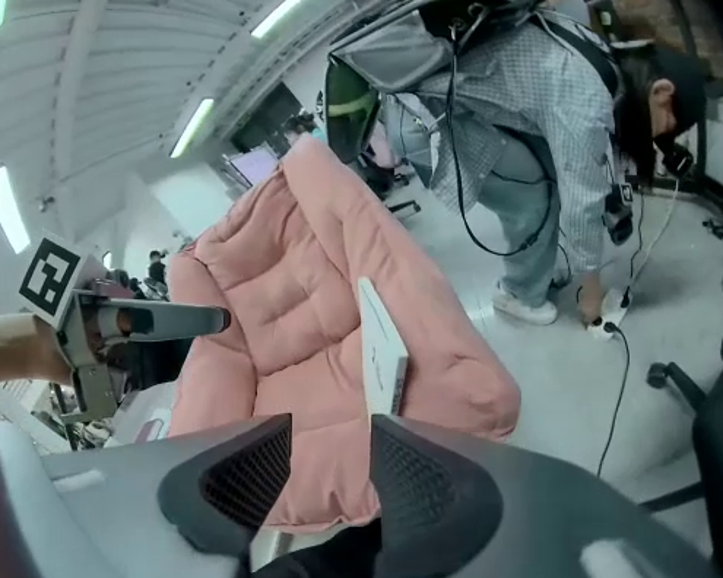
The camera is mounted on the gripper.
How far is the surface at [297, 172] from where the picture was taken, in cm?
50.7

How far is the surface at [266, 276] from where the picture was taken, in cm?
58.9

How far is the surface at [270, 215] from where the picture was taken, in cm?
54.8

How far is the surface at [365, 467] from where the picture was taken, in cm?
27.5

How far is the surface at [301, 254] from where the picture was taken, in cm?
55.5

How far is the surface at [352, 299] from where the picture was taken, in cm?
51.7

